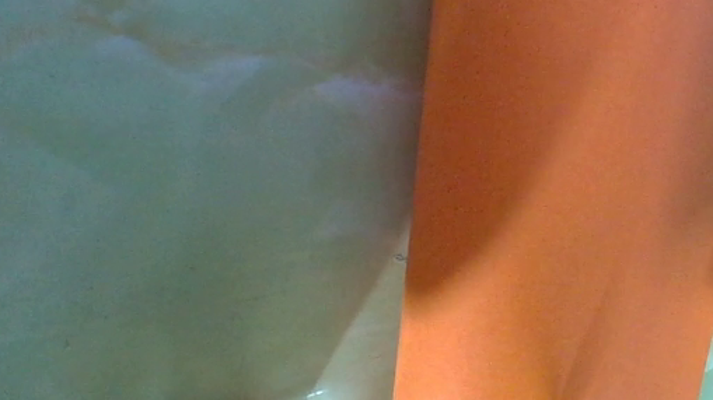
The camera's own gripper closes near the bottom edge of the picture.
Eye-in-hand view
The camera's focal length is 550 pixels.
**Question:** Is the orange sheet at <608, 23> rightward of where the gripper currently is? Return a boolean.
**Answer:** true

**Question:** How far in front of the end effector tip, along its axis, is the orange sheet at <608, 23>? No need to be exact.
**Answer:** 4 cm.

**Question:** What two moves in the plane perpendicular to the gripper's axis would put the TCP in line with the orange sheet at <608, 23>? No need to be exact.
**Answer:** Right: 4 cm and up: 6 cm.

